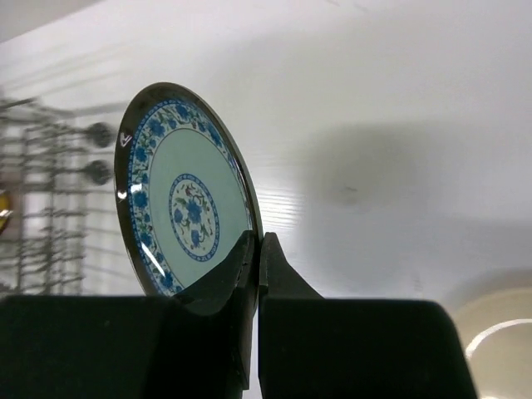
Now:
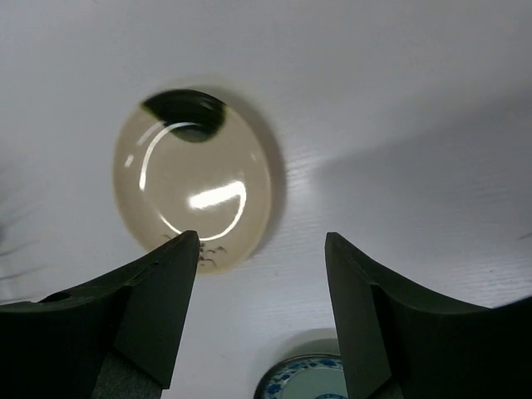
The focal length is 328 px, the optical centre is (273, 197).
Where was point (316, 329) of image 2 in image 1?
hidden
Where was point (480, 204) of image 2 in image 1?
out of view
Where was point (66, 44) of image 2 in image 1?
[242, 49]
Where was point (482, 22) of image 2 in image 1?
out of view
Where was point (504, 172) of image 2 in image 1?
out of view
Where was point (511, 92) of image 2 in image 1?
out of view
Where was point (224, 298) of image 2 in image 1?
hidden
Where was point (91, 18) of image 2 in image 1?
[271, 36]
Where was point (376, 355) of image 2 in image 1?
on the gripper
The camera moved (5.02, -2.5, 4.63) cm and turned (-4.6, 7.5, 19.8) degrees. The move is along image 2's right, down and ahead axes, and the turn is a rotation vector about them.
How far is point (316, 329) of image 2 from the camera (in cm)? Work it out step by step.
Match in image 1: hidden, so can't triangulate
Depth: about 26.3 cm
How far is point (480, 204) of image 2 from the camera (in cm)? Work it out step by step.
Match in image 1: out of view, so can't triangulate
Depth: about 20.4 cm
